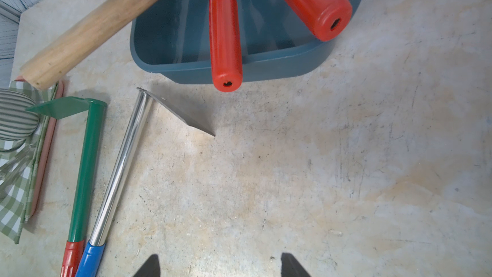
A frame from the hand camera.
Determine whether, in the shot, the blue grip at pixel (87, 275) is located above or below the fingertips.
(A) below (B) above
(A)

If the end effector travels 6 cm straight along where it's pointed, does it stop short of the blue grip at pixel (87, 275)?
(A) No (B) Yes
(B)

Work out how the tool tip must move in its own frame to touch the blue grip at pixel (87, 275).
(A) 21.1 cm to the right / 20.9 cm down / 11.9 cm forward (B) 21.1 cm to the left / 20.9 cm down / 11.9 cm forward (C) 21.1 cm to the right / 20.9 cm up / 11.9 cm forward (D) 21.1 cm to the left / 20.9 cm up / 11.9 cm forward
(B)

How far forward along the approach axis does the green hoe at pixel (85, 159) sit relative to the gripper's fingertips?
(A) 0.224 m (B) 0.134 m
(A)

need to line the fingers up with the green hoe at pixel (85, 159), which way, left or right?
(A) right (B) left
(B)

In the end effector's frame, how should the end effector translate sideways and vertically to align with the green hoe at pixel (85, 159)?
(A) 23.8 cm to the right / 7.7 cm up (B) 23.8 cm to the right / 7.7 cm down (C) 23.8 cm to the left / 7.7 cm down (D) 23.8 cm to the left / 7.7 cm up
(C)

